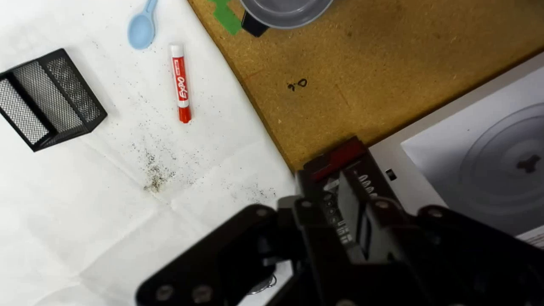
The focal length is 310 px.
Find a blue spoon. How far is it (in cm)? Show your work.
Location: (140, 26)
Endpoints: (129, 23), (154, 25)
Apparent size = sqrt((154 - 129)^2 + (25 - 23)^2) = 25 px
Actual size: about 3.2 cm
Depth = focal length * actual size / apparent size = 310 * 3.2 / 25 = 39.7 cm
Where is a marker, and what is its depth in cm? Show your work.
Location: (176, 48)
Endpoints: (176, 43), (185, 123)
Apparent size = sqrt((185 - 176)^2 + (123 - 43)^2) = 81 px
Actual size: about 11.8 cm
Depth = focal length * actual size / apparent size = 310 * 11.8 / 81 = 45.2 cm
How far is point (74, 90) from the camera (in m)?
0.435
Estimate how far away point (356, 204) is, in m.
0.143
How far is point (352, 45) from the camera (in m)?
0.444
